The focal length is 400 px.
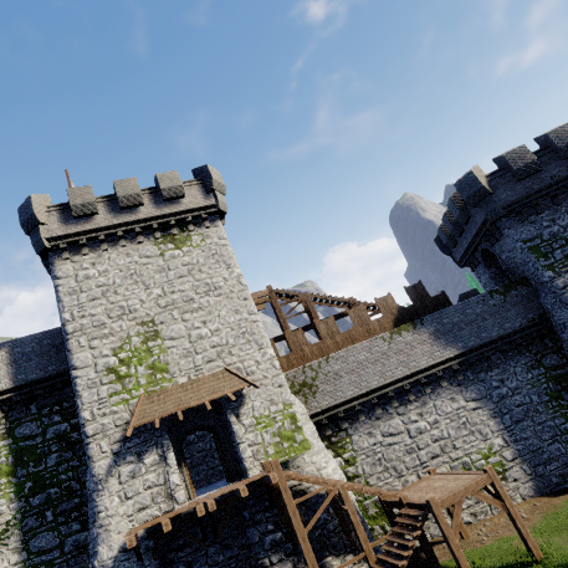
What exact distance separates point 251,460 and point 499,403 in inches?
554

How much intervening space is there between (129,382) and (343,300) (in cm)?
1399

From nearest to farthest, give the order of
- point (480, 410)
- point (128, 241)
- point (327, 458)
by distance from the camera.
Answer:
point (327, 458) < point (128, 241) < point (480, 410)

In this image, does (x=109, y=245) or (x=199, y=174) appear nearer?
(x=109, y=245)

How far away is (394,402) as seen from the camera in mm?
23140

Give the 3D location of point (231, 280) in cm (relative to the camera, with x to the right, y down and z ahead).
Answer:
(-306, -24, 2227)

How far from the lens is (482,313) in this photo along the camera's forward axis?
2467 centimetres

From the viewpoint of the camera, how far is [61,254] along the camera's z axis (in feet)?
66.3

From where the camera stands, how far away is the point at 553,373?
24115mm

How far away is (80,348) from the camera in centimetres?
1851

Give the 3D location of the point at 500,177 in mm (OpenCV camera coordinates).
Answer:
(12649, -6415, 24905)

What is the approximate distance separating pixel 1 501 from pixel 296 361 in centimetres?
1609

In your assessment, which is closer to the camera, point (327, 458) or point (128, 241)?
point (327, 458)

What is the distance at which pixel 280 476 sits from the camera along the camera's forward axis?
1689 centimetres

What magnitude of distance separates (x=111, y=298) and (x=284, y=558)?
14122 mm

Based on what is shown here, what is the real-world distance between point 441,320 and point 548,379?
6238mm

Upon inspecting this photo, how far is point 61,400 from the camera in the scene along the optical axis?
20.0m

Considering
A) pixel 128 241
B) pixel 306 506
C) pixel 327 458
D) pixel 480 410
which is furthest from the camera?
pixel 480 410

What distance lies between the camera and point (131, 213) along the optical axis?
859 inches

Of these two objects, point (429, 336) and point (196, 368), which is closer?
point (196, 368)

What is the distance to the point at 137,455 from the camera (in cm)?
1739

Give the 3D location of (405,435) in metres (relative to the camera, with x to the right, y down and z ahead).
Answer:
(6.36, 8.09, 22.69)

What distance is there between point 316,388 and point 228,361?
5.61 metres
